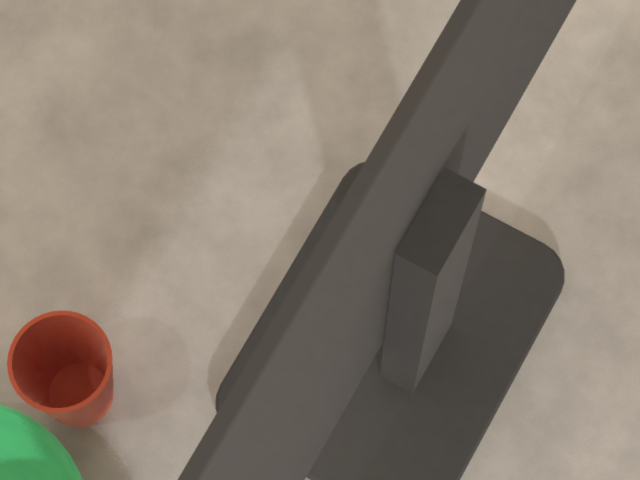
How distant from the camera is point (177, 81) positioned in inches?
48.45

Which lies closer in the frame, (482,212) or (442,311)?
(442,311)

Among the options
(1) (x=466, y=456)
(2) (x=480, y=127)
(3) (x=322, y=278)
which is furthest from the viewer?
(1) (x=466, y=456)

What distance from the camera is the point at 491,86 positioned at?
0.940 m

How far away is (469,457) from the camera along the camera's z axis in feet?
3.728

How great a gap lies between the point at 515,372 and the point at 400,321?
17.5 centimetres

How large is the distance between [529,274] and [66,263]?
318 mm

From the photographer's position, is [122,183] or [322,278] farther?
[122,183]

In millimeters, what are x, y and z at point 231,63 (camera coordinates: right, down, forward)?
(-63, -127, 1235)

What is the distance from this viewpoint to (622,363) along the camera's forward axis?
116.5cm

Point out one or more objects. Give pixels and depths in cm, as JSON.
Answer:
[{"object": "cup", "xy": [63, 367], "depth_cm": 116.0}]

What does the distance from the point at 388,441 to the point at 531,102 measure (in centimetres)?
26.8

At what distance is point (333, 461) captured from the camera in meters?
1.135

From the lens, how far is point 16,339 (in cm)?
107.8

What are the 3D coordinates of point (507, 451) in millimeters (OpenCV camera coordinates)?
(125, 141, 1147)

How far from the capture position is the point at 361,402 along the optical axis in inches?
45.17

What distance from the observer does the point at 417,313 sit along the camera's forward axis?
3.193 ft

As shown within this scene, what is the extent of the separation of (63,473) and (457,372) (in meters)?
0.268
